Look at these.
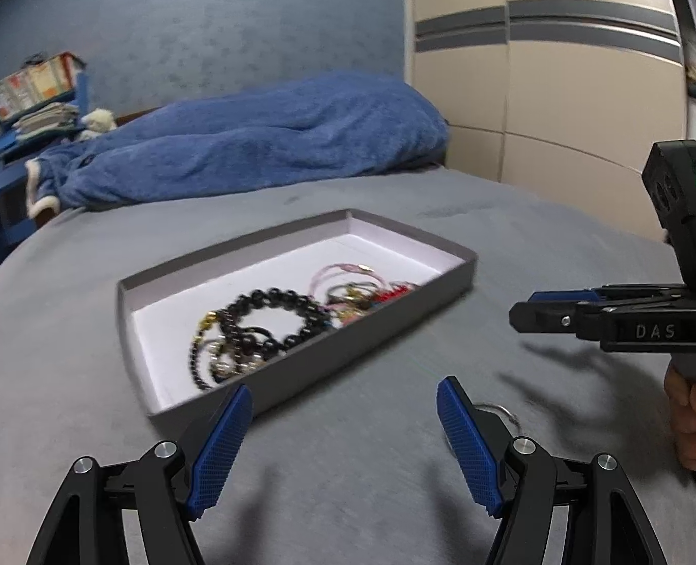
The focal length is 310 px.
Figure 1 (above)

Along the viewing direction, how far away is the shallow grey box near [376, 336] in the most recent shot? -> 20.4 centimeters.
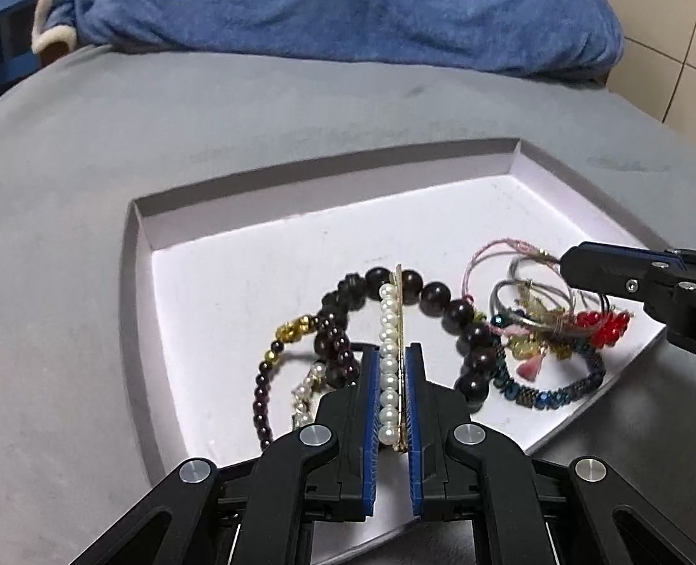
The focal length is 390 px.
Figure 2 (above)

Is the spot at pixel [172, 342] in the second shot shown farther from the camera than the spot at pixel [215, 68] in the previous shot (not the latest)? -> Nope.
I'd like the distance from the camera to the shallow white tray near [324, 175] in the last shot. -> 23.1 centimeters.
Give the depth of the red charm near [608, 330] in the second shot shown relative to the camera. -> 16.9 centimeters.
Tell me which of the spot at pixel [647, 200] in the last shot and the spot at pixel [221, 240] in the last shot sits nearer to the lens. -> The spot at pixel [221, 240] in the last shot.
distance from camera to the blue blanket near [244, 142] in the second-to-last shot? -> 80.2 centimeters.
